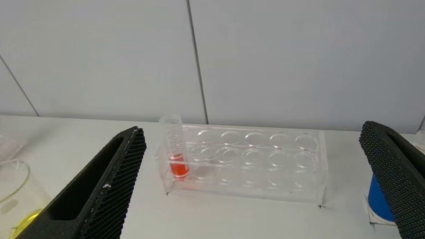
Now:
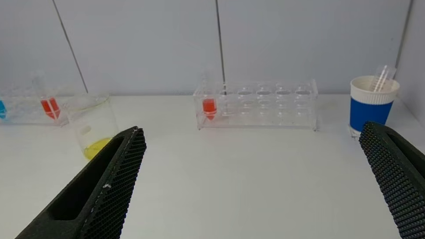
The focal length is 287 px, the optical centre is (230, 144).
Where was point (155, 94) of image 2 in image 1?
[118, 120]
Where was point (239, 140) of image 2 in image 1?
[218, 221]
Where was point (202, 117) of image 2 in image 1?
[170, 180]
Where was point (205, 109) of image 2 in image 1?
[174, 171]
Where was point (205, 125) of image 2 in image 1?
[174, 188]
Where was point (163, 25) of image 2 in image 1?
[119, 38]
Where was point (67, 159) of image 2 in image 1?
out of view
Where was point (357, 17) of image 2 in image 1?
[387, 38]
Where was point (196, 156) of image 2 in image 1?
out of view
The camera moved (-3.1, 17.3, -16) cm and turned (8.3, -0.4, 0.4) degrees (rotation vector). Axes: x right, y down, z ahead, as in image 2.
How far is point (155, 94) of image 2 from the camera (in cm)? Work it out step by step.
In image 1: (118, 120)
Lens distortion: small
With the camera's turn undone = (118, 120) rotated by (-8.3, 0.4, -0.4) degrees = (120, 162)
Parallax in y = 162 - 94 = 68 px
Pixels from centre = 162 - 144 = 18 px
Depth = (focal length * move down - pixels from centre * move ahead) / parallax = (287 * 17.3 - 18 * (-16)) / 68 = (4965.1 - (-288)) / 68 = 5253.1 / 68 = 77.3 cm
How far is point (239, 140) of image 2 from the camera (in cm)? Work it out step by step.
In image 1: (218, 221)
Lens distortion: small
With the camera's turn undone = (218, 221) rotated by (-8.3, 0.4, -0.4) degrees = (220, 268)
Parallax in y = 268 - 140 = 128 px
Pixels from centre = 268 - 144 = 124 px
Depth = (focal length * move down - pixels from centre * move ahead) / parallax = (287 * 17.3 - 124 * (-16)) / 128 = (4965.1 - (-1984)) / 128 = 6949.1 / 128 = 54.3 cm
